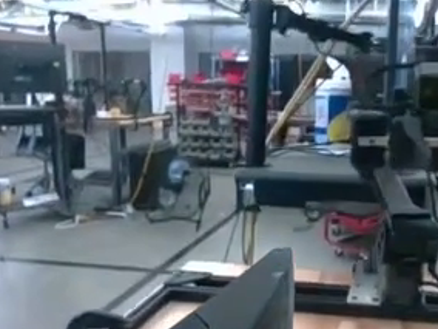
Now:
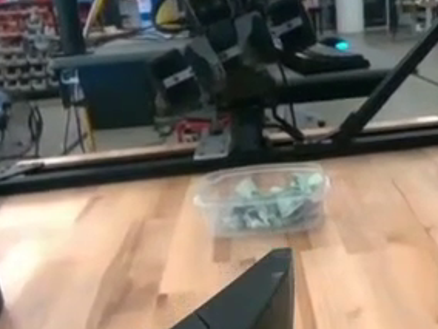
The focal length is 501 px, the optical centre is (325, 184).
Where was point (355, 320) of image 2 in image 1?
out of view
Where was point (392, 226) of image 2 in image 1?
out of view
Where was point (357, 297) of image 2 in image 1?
out of view
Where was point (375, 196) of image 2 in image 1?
out of view
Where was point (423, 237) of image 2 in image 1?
out of view
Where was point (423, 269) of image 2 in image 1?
out of view
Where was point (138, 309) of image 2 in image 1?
out of view
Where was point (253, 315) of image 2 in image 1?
on the gripper
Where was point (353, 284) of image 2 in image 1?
out of view
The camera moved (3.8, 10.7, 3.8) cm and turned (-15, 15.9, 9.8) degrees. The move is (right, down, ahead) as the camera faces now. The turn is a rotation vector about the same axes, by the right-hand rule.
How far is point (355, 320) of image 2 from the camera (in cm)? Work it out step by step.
Same point in image 1: out of view, so can't triangulate
Estimated depth ≈ 31.6 cm
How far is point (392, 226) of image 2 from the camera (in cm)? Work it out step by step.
Same point in image 1: out of view, so can't triangulate
Estimated depth ≈ 41.9 cm
